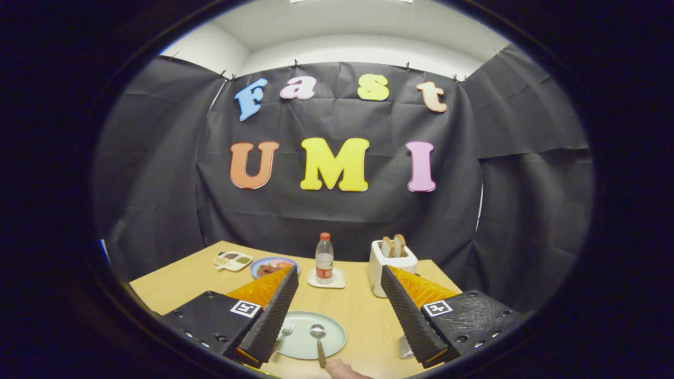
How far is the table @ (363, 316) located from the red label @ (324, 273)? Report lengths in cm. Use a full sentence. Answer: In the real scene, the table @ (363, 316) and the red label @ (324, 273) are separated by 22.8 centimetres, point to point.
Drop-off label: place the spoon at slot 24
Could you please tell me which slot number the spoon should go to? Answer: Slot 24
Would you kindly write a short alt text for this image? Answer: Fisheye view of a two-jawed gripper over a wooden table set with dishes, a bottle and a toaster, with colourful letters on dark fabric behind.
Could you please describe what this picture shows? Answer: A gripper with two black and orange jaws reaches over a light wooden table holding plates, a spoon, a bottle with a red cap and a white toaster with bread, in front of dark cloth decorated with colourful letters.
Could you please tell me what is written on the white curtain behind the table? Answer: The curtain is actually black, and the letters on it spell "Fast UMI".
